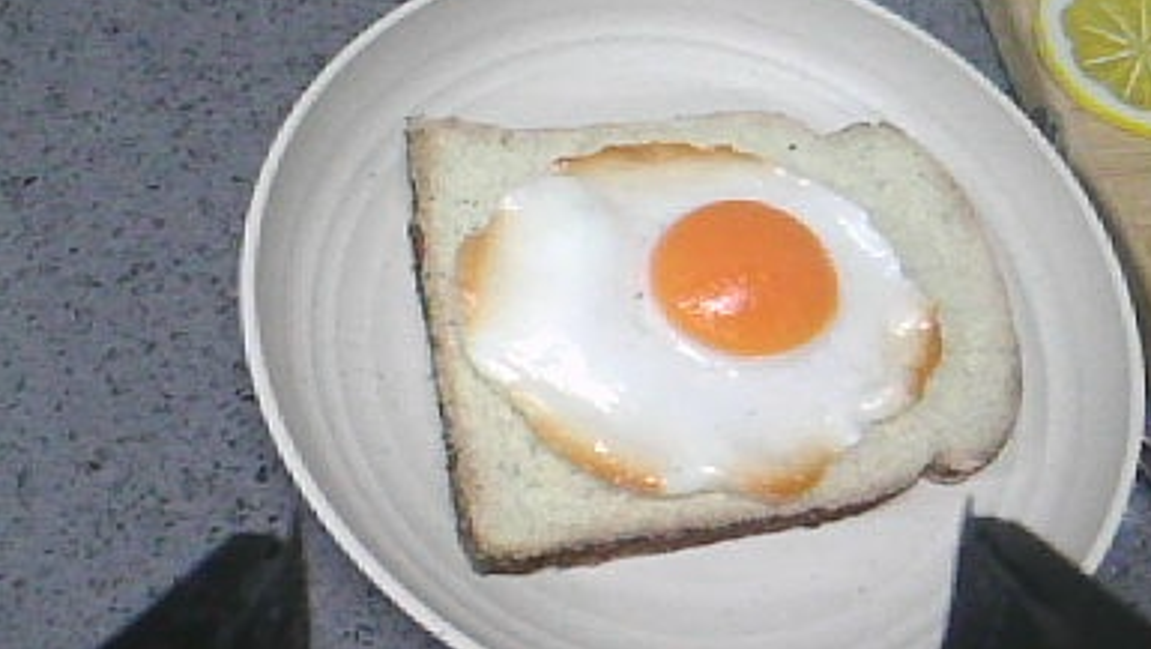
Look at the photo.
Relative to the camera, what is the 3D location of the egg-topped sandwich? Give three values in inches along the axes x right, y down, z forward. (0.8, 0.4, 12.3)
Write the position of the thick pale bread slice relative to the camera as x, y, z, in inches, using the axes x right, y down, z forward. (-0.7, 1.8, 11.5)
